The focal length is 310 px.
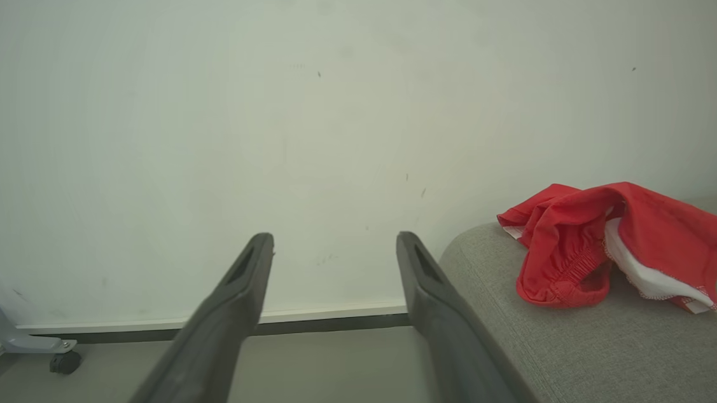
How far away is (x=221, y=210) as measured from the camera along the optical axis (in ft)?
2.091

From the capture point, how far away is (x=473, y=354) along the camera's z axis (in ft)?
0.206

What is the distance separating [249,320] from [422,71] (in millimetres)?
562

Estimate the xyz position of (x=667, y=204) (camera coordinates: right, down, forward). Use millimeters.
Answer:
(285, 2, 279)

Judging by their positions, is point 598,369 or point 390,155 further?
point 390,155

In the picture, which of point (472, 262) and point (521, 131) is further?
point (521, 131)

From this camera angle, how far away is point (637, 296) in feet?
0.956

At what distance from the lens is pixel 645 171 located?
0.615 m

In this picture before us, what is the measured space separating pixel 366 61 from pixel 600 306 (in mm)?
491

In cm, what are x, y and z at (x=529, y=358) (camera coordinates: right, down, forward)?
(16.6, 15.1, 28.0)

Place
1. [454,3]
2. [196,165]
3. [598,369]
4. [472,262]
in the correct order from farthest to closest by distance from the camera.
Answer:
[196,165] → [454,3] → [472,262] → [598,369]

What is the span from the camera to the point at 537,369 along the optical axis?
0.268 meters

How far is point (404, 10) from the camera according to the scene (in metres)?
0.529

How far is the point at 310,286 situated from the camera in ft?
2.298

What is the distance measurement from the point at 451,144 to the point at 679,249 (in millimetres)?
385

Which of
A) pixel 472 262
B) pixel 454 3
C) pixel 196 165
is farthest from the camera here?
pixel 196 165

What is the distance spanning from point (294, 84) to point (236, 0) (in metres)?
0.157

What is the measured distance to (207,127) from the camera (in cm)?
58.5

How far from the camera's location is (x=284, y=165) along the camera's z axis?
61.1 centimetres

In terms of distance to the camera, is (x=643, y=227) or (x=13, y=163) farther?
(x=13, y=163)

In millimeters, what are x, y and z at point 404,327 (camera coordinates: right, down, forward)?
(115, 315, 733)

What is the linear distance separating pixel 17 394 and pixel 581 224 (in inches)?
45.90

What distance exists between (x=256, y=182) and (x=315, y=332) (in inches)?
15.87
